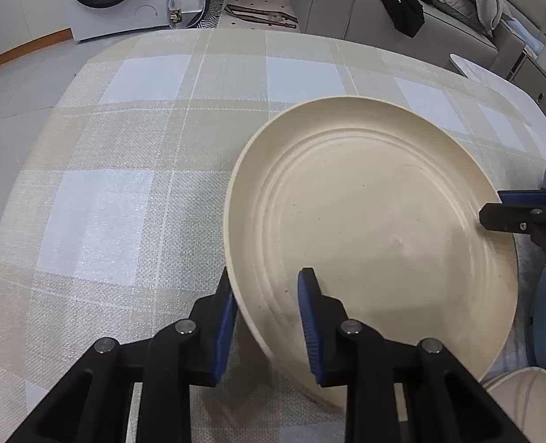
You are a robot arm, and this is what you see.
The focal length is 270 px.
The spot at pixel (253, 408) lies at roughly 4.1 inches from the camera.
The distance of the spot at pixel (99, 115) from the spot at pixel (135, 114) is about 1.4 inches.
The actual distance between the spot at pixel (132, 45) and the spot at pixel (402, 222) is close to 12.7 inches.
